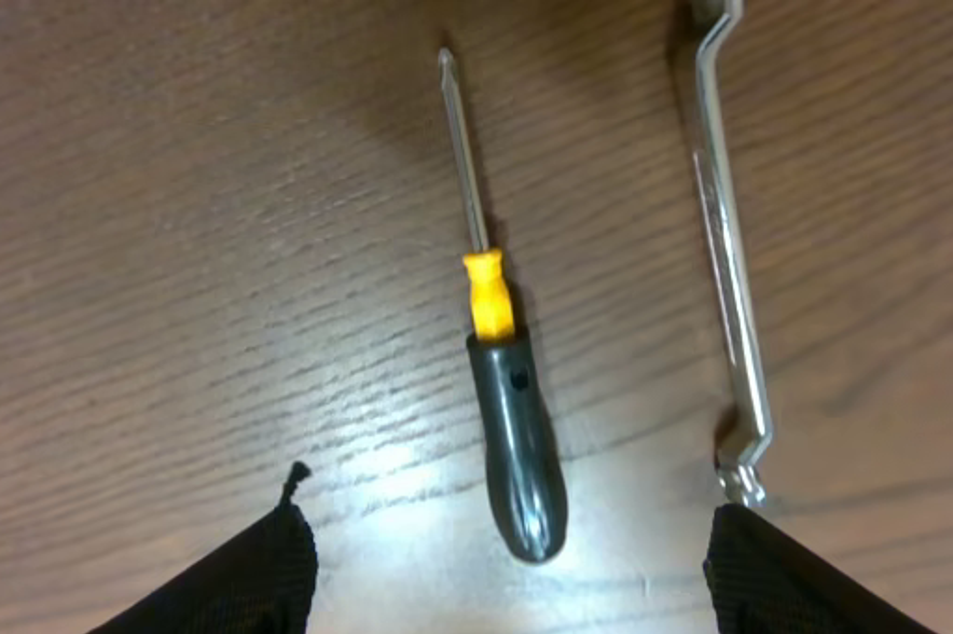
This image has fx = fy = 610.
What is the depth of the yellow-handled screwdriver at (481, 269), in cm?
17.3
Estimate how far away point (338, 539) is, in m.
0.202
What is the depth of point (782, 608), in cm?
7.2
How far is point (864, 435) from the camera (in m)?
0.198
